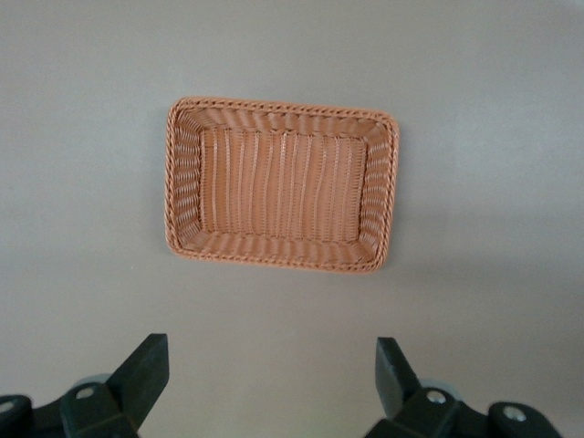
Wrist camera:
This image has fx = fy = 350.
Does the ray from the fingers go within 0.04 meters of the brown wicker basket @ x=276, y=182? no
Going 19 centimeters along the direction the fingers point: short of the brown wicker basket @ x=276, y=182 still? yes
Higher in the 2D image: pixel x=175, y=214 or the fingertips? pixel x=175, y=214
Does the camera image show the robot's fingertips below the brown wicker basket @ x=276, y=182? yes
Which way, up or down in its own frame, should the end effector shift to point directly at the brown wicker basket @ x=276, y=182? up
